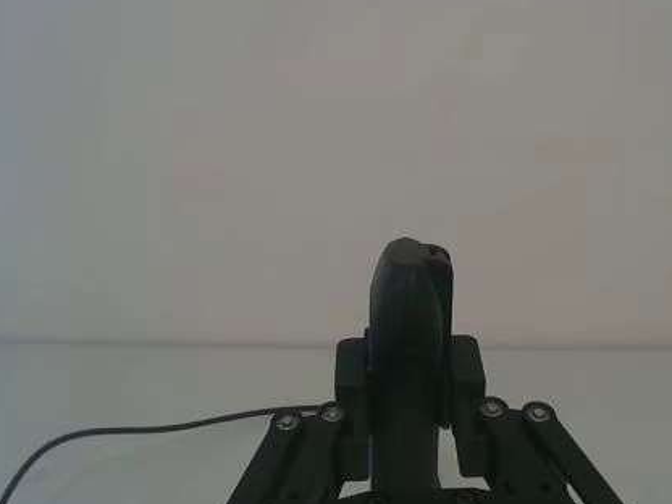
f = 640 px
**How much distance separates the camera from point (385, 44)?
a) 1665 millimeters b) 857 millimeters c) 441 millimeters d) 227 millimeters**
c) 441 millimeters

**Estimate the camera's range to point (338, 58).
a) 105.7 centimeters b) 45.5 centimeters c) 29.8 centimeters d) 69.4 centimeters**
b) 45.5 centimeters

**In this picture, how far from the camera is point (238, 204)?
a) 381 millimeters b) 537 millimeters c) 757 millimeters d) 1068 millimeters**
b) 537 millimeters

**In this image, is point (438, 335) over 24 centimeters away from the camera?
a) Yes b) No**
b) No

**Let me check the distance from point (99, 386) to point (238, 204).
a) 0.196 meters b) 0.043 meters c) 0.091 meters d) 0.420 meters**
a) 0.196 meters

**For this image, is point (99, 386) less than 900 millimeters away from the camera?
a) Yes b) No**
a) Yes

